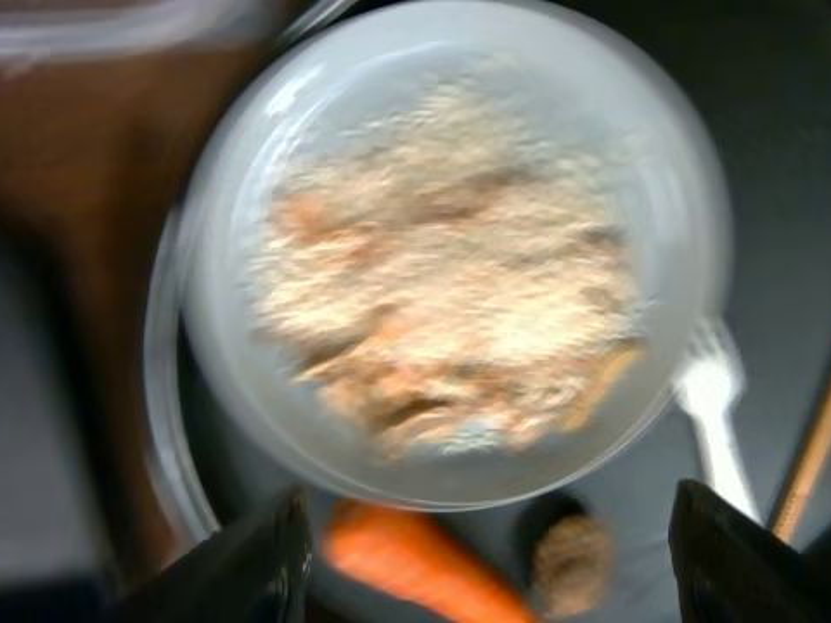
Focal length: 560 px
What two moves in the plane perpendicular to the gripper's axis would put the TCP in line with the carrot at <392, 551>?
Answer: left 40 mm / down 109 mm
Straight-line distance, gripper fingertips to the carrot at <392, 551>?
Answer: ~144 mm
